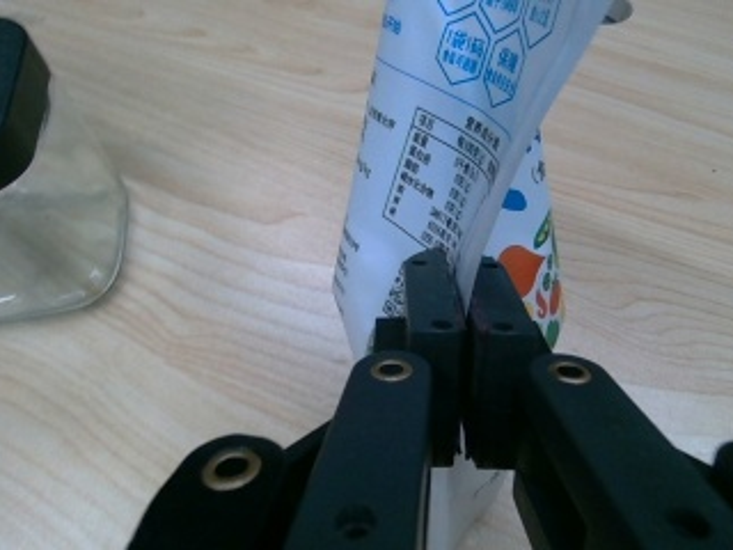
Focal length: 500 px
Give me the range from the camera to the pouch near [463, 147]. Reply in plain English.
The range from the camera to the pouch near [463, 147] is 10.2 centimetres.
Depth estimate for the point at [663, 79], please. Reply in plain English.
The estimated depth of the point at [663, 79] from the camera is 27.3 centimetres.
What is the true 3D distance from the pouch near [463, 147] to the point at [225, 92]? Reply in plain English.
The vector from the pouch near [463, 147] to the point at [225, 92] has a length of 21.8 centimetres.
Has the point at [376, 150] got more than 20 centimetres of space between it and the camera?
No
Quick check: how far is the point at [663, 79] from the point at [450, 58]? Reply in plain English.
From the point at [663, 79] to the point at [450, 58] it is 24.4 centimetres.
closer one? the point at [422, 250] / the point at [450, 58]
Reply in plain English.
In this photo, of the point at [422, 250] and the point at [450, 58], the one closer to the camera is the point at [450, 58].
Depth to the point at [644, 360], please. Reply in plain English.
The depth of the point at [644, 360] is 18.2 centimetres.
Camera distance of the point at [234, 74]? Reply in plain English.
From the lens, the point at [234, 74] is about 29.1 centimetres away.
